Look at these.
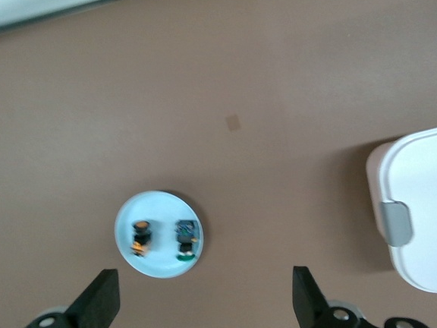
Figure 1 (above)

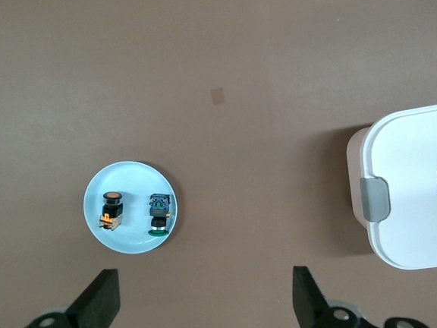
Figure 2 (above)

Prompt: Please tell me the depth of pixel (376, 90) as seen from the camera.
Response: approx. 21.3 inches

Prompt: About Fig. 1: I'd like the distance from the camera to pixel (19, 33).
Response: approx. 24.3 inches

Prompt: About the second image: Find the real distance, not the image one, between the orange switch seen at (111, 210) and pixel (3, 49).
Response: approx. 14.8 inches

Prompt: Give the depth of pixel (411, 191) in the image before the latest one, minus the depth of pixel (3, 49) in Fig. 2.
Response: -7.1 inches

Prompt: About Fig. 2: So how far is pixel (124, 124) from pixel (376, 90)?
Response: approx. 19.1 inches

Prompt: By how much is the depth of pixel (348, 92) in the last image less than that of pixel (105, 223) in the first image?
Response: 3.8 inches

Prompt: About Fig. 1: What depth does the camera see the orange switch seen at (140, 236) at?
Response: approx. 23.3 inches

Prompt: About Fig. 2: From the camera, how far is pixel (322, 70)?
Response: approx. 21.4 inches

